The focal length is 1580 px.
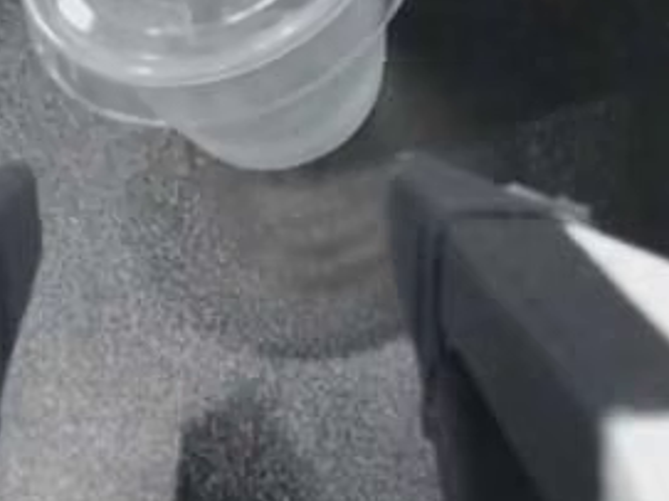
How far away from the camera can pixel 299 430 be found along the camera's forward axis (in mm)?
170

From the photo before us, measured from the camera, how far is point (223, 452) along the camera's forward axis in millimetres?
171

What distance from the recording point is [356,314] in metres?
0.175

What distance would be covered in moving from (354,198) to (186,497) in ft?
0.129

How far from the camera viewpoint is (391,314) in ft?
0.571

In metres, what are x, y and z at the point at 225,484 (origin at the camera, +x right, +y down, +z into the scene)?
(-0.012, 0.025, 0.169)

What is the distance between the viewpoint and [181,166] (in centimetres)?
19.0

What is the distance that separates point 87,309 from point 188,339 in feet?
0.046

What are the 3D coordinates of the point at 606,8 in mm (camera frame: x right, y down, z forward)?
(32, -28, 188)

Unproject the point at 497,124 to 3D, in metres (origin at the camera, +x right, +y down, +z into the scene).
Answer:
(0.019, -0.014, 0.183)

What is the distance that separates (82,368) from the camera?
7.09 inches

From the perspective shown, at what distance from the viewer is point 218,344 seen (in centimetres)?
17.7

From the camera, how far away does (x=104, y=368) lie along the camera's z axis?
179mm

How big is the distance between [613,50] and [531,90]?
1.0cm

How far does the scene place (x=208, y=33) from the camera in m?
0.144

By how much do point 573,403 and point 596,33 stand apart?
0.118 metres
